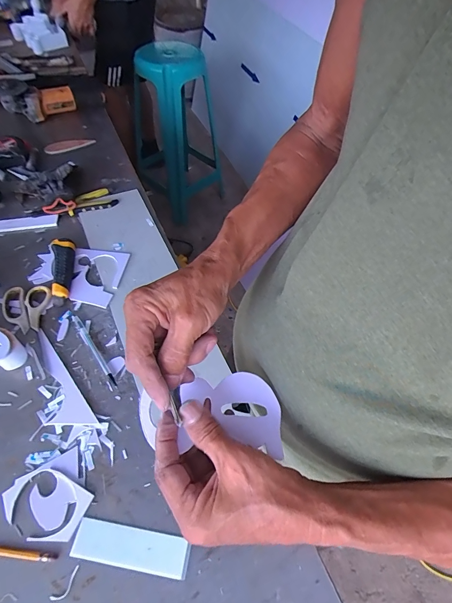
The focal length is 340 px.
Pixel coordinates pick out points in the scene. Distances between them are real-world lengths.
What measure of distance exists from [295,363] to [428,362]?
9.8cm

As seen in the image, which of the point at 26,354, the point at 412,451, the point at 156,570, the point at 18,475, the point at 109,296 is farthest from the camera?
the point at 109,296

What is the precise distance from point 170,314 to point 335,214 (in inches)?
5.78

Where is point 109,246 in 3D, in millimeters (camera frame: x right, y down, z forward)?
(-228, -108, 664)

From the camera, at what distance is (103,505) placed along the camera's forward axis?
0.42 m

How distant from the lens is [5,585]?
0.38 metres

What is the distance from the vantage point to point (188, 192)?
1684 millimetres

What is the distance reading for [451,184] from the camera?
6.65 inches

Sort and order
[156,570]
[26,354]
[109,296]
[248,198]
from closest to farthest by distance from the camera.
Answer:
1. [248,198]
2. [156,570]
3. [26,354]
4. [109,296]

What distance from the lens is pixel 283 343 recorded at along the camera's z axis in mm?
296

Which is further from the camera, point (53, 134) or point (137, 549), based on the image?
point (53, 134)

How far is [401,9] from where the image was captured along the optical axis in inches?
7.35

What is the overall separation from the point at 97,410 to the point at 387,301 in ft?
1.39

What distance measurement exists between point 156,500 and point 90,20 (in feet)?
5.18

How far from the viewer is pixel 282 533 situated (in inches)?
9.14

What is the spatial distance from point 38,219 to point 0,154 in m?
0.22

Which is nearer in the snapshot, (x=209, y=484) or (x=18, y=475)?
(x=209, y=484)

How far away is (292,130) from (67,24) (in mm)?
1341

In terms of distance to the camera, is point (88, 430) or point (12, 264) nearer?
point (88, 430)

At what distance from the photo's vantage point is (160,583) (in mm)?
383

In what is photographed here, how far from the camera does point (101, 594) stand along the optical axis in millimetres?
376

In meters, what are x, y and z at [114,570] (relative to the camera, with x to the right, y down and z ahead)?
(-0.128, 0.309, 0.389)

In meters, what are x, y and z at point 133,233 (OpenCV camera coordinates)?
(-0.187, -0.139, 0.688)
